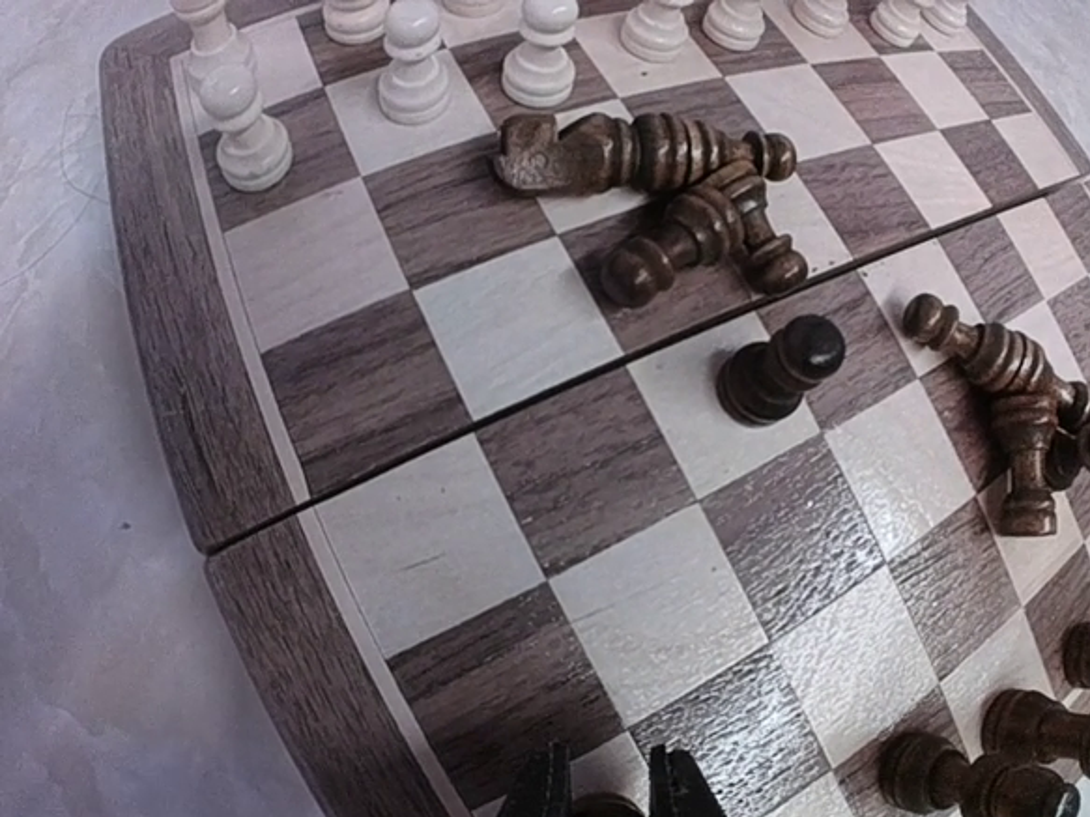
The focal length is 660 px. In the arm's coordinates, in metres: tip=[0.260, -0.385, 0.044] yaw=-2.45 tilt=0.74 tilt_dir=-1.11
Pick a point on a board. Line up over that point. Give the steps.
Board: at (617, 571)
Going straight down, the gripper lands at: (596, 762)
Error right in the image ≈ 0.005 m
Error up in the image ≈ 0.034 m
Image right, in the arm's axes = (cos(yaw), sin(yaw)) = (cos(-2.45), sin(-2.45)) = (-0.770, -0.638)
Image up, in the arm's axes = (-sin(yaw), cos(yaw)) = (0.638, -0.770)
Move = error right * image right + error up * image up = 0.005 * (-0.770, -0.638) + 0.034 * (0.638, -0.770) = (0.018, -0.029) m
New position = tip + move = (0.260, -0.385) + (0.018, -0.029) = (0.278, -0.414) m
Length of the move = sqrt(0.018^2 + (-0.029)^2) = 0.034 m
Lined up already (within 0.02 m)? 0.034 >= 0.02, so no
